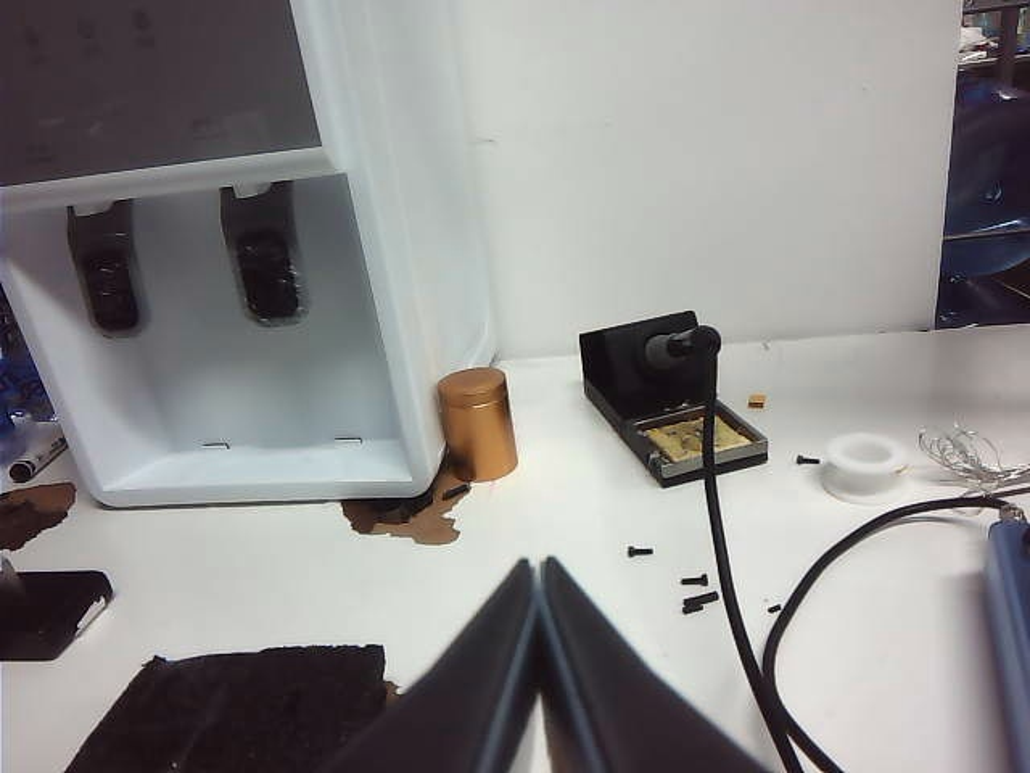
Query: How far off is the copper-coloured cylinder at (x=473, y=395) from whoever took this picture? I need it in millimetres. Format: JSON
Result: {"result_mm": 462}
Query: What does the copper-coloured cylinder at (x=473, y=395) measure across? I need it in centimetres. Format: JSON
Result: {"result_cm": 4.3}
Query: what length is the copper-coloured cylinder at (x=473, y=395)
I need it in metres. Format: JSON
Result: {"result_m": 0.075}
